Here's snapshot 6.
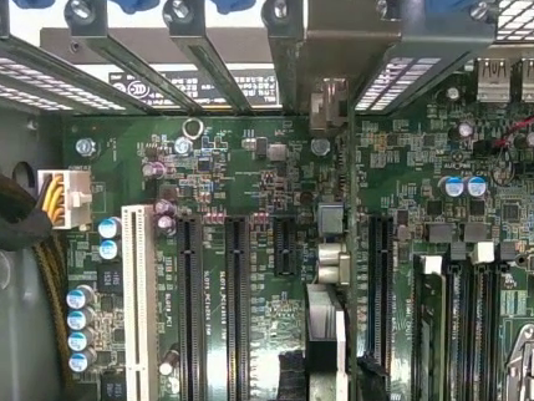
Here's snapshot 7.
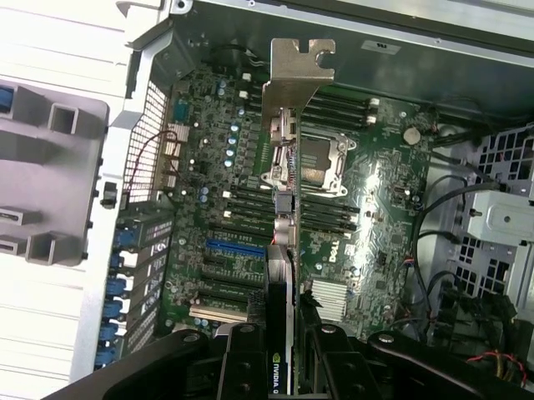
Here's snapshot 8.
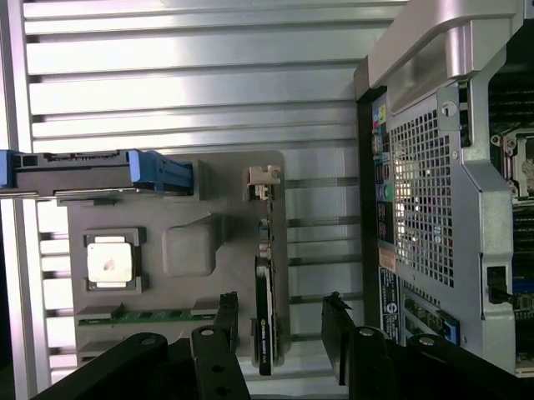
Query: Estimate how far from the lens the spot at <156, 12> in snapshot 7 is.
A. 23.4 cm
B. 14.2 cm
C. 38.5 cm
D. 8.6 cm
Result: A. 23.4 cm
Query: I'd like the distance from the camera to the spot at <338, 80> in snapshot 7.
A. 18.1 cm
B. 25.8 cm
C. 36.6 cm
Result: C. 36.6 cm
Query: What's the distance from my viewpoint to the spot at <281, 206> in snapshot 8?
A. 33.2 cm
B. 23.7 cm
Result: A. 33.2 cm
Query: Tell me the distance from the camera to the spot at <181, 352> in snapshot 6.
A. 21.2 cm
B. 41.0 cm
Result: A. 21.2 cm
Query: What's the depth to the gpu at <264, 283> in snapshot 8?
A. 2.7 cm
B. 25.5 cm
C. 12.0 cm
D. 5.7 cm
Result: B. 25.5 cm
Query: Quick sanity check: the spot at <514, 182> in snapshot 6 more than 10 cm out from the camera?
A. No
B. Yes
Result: B. Yes
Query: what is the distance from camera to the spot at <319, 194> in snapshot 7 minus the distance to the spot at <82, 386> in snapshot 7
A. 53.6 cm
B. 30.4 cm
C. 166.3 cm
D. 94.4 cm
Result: B. 30.4 cm
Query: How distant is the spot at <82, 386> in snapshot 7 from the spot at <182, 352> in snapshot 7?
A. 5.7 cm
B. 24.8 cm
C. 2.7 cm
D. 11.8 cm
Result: C. 2.7 cm
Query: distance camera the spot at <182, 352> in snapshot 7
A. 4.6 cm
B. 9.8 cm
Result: B. 9.8 cm
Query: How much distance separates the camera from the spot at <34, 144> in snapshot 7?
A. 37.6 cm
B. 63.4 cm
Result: A. 37.6 cm
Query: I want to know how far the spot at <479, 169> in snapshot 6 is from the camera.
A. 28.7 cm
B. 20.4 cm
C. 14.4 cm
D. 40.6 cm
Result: B. 20.4 cm
